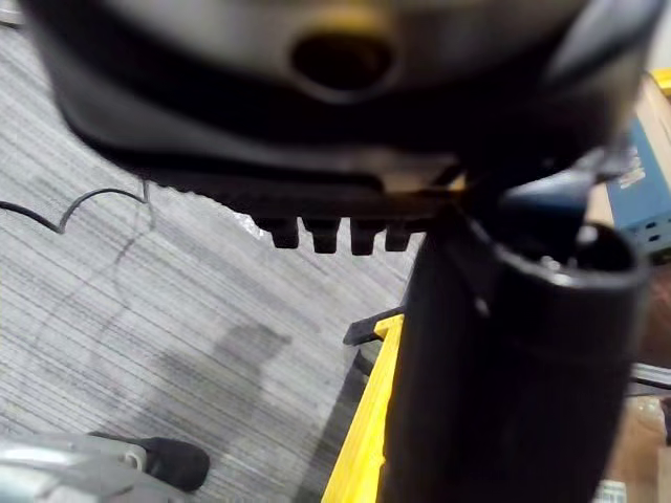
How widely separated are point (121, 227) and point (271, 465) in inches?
20.75

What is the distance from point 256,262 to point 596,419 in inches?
27.28

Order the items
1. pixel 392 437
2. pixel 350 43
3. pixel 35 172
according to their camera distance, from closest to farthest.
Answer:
pixel 350 43 < pixel 392 437 < pixel 35 172

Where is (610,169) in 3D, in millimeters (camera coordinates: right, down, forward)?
(41, -16, 49)

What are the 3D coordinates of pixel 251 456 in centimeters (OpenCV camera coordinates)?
(-18.4, 35.2, 58.9)

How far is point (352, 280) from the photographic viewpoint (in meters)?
0.82

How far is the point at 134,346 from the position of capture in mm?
544

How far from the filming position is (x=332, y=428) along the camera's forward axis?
683 mm

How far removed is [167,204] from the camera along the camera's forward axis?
629 mm

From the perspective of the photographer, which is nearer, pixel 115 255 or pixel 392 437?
pixel 392 437

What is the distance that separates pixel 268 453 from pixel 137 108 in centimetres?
69.0

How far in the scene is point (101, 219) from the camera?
56.7 centimetres

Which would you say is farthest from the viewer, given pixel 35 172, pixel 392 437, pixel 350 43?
pixel 35 172

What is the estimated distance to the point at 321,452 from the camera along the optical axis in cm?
65.7

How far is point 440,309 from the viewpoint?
2.13 inches

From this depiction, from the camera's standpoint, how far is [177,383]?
22.10 inches

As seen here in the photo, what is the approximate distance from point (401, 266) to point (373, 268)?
107mm

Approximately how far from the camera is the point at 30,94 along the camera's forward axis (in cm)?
56.4

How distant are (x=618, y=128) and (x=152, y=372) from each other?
2.168 feet

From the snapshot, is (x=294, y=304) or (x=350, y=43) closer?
(x=350, y=43)

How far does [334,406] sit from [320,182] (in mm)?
721

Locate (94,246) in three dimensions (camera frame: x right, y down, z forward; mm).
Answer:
(-447, -38, 552)

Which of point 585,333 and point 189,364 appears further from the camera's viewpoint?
point 189,364
